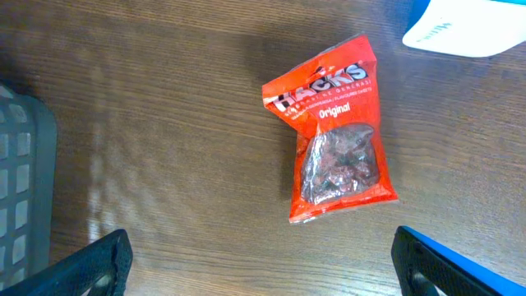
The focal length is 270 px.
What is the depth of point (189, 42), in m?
0.28
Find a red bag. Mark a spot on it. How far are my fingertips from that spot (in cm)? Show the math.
Where the fingertips would meet: pixel (260, 243), depth ≈ 9.5 cm
Red bag: pixel (322, 97), depth ≈ 22.5 cm
Forward = object depth − fingertip depth = 22.5 − 9.5 = 13.0 cm
Right of the fingertips ≈ 5.1 cm
Down from the fingertips ≈ -7.7 cm
Total distance = √(forward² + right² + down²) = √(13.0² + 5.1² + (-7.7)²) = 15.9 cm
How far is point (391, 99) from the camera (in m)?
0.27
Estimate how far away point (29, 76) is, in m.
0.29
